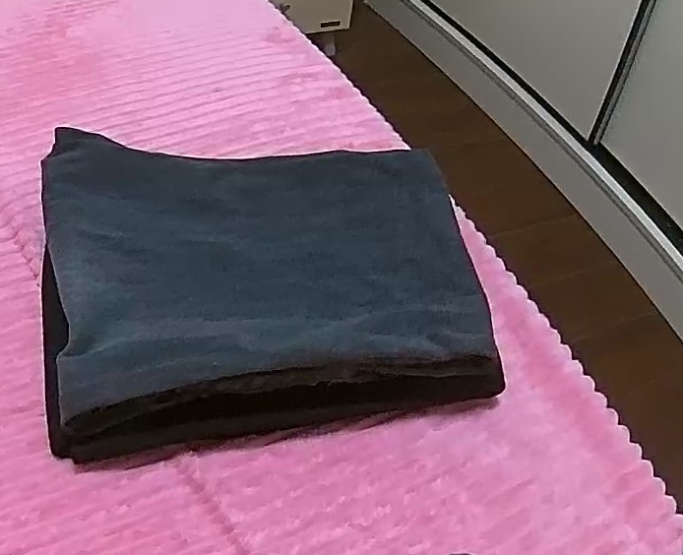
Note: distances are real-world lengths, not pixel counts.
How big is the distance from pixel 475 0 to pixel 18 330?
1.50m

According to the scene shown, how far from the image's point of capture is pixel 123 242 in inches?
20.57

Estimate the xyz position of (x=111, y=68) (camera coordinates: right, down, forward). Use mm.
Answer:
(-249, -242, 782)

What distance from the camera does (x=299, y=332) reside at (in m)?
0.49

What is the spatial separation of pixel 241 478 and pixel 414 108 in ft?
4.51

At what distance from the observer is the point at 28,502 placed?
16.88 inches

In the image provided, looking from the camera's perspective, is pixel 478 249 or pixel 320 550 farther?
pixel 478 249

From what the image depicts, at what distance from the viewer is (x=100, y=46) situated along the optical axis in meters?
0.81

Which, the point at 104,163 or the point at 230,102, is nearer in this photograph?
the point at 104,163

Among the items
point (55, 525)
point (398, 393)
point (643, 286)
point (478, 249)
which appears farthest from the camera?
point (643, 286)

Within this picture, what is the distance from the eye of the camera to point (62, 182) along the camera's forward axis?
0.55 meters

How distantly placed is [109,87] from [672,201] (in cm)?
109.9

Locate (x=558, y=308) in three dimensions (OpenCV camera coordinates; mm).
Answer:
(413, 49, 1359)

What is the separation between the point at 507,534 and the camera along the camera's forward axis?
47.7 centimetres

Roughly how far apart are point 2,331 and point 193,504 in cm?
20.5

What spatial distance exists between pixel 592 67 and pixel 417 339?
1.18 metres

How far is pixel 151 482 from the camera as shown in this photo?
456 mm

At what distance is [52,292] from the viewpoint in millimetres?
528

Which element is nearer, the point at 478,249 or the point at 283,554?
the point at 283,554

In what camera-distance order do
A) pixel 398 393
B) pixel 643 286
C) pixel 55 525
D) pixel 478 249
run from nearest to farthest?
pixel 55 525, pixel 398 393, pixel 478 249, pixel 643 286

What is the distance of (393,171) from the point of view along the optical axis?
22.99 inches

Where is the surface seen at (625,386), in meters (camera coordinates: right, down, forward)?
(0.521, 0.179, 1.260)

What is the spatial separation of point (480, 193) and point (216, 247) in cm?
108.8
